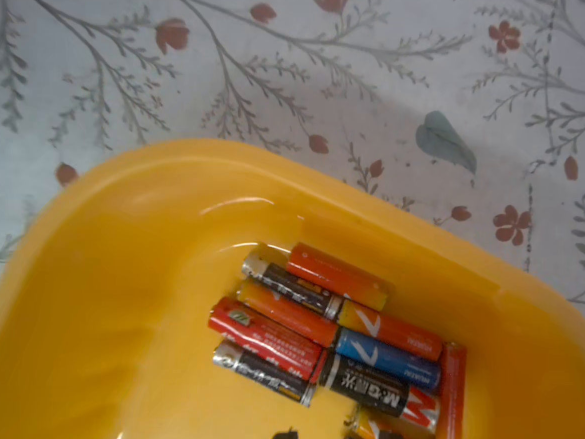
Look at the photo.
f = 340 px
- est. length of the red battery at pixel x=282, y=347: 4.5 cm.
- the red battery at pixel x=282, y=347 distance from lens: 13.1 cm.
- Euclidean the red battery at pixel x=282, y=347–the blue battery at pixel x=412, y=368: 5.3 cm.
